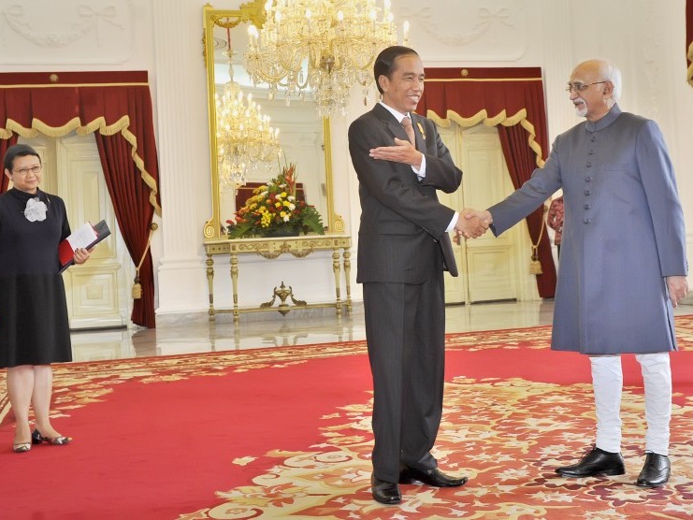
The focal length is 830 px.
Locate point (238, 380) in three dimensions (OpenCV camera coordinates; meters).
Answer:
(-0.69, 0.76, 5.26)

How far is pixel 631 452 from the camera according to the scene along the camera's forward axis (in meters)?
3.09

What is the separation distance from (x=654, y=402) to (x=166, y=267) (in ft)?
25.5

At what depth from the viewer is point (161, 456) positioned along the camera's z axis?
3.34m

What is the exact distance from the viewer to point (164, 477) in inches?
119

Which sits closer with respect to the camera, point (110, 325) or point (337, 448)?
point (337, 448)

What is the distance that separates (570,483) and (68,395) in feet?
10.8

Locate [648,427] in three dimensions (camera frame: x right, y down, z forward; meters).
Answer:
(1.01, 0.56, 2.78)

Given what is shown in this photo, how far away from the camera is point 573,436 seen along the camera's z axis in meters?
3.37

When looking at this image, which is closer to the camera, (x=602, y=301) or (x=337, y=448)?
(x=602, y=301)

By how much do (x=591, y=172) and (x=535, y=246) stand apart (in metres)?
7.99

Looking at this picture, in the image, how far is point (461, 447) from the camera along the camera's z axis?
3.29 metres

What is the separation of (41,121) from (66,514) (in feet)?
25.9

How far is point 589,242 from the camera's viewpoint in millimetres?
2850

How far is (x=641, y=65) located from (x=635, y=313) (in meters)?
8.40

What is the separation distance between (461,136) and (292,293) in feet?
10.5

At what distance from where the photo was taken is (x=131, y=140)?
979cm

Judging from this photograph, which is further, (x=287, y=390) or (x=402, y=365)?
(x=287, y=390)

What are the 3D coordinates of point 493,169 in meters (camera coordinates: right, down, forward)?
(1.97, -1.21, 11.14)

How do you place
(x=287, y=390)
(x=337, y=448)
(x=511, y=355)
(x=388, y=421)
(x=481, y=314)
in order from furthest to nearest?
(x=481, y=314) → (x=511, y=355) → (x=287, y=390) → (x=337, y=448) → (x=388, y=421)

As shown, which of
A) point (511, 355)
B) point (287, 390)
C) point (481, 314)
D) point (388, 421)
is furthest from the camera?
point (481, 314)

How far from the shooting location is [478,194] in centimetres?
1113

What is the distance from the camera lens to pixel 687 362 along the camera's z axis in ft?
16.4
